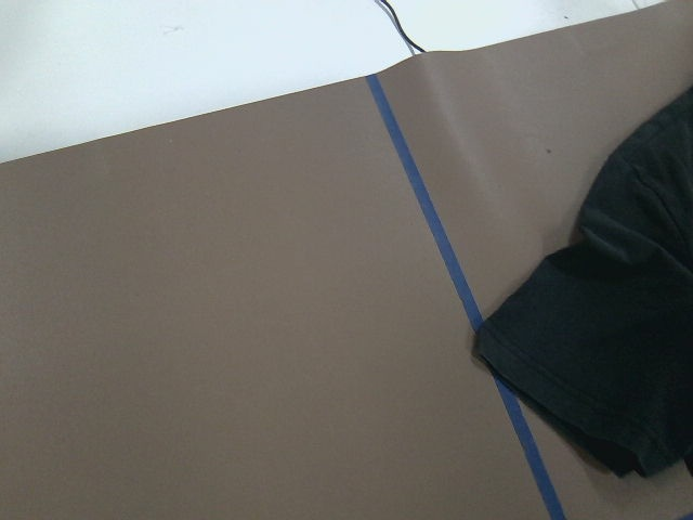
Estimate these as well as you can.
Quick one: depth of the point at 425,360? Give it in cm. 36.6 cm.
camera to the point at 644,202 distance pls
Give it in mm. 413 mm.
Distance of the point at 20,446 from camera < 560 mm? Yes.
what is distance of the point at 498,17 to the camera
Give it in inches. 23.8 in.
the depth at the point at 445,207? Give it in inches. 16.0 in.
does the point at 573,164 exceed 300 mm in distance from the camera Yes.
